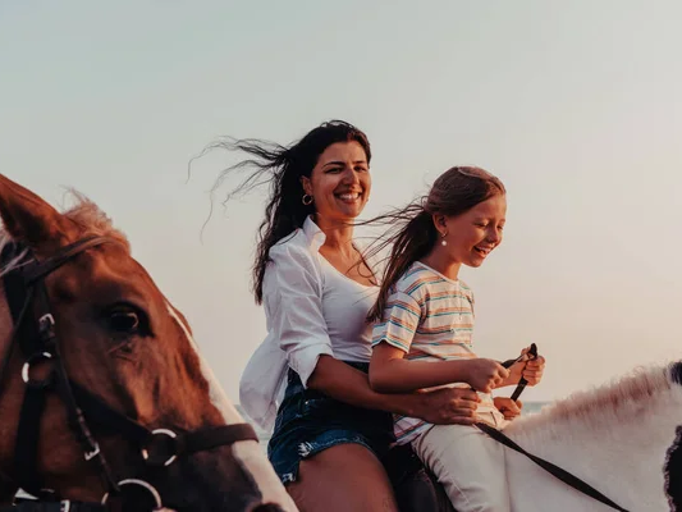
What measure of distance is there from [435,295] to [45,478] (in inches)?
78.0

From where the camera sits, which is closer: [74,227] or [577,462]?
[74,227]

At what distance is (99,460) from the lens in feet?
8.69

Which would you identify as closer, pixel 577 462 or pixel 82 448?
pixel 82 448

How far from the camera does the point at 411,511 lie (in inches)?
145

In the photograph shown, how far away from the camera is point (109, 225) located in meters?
3.13

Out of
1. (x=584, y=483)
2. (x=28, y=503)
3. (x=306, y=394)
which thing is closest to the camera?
(x=28, y=503)

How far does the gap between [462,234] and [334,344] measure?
2.82 ft

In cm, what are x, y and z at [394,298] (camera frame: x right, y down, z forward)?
(25, 20, 408)

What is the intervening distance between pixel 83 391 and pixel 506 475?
6.22 feet

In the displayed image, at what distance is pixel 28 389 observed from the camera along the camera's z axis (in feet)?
8.80

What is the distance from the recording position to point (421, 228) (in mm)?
4374

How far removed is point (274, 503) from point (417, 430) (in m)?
1.35

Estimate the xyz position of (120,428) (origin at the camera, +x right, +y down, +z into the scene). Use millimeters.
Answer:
(-672, 526, 2659)

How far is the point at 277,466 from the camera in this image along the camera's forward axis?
3.98 meters

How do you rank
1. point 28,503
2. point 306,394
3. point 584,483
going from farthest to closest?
point 306,394 > point 584,483 > point 28,503

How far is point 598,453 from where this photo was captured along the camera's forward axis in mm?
3643

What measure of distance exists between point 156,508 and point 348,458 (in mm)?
1303

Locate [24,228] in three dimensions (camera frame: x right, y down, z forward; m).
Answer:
(-1.03, -0.09, 2.83)

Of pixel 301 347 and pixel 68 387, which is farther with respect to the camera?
pixel 301 347

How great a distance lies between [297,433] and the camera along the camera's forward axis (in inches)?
160

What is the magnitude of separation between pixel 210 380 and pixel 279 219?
2.22 meters

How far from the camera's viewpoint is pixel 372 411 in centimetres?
417
